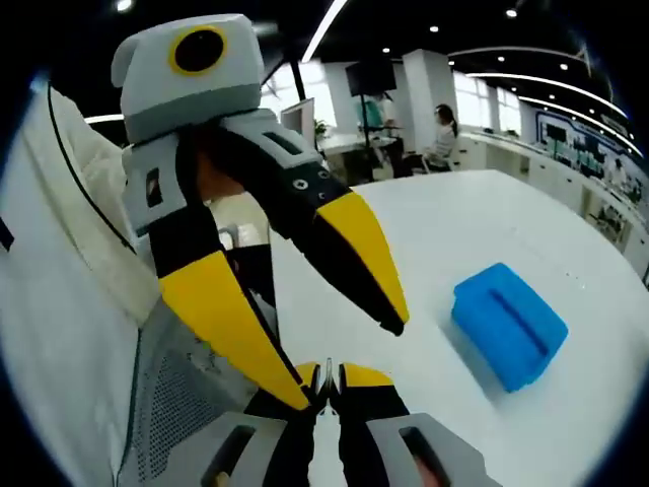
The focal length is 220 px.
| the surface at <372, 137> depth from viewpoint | 78 inches |
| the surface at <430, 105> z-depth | 112 inches |
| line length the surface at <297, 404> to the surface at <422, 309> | 11 inches |
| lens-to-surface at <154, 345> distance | 6 inches |
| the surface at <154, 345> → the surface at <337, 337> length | 9 inches |
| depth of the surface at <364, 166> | 89 inches |
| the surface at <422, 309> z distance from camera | 11 inches |
